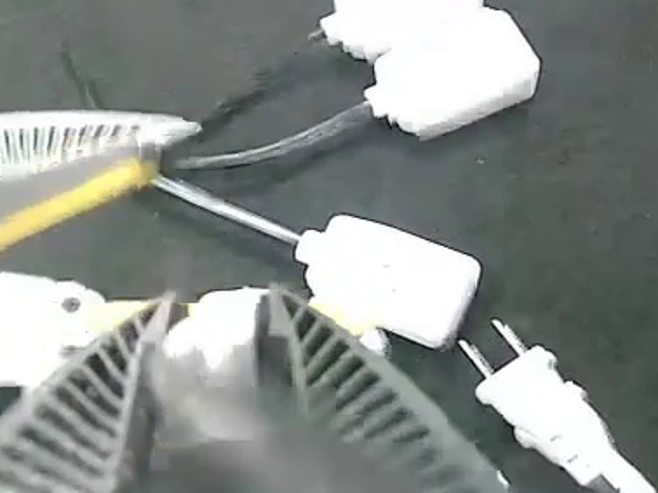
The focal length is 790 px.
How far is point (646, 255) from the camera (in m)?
0.265
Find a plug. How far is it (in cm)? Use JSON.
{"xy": [542, 411], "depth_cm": 23.3}
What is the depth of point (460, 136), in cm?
29.3
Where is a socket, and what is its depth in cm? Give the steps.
Position in the image: (389, 277)
Opposite edges: (296, 245), (466, 308)
Apparent size = √((466 − 296)² + (308 − 245)²) = 181 px
True size ≈ 6.0 cm
Distance from the camera = focal length × true size ÷ apparent size = 790 × 6.0 ÷ 181 = 26.2 cm
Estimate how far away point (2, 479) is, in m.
0.088
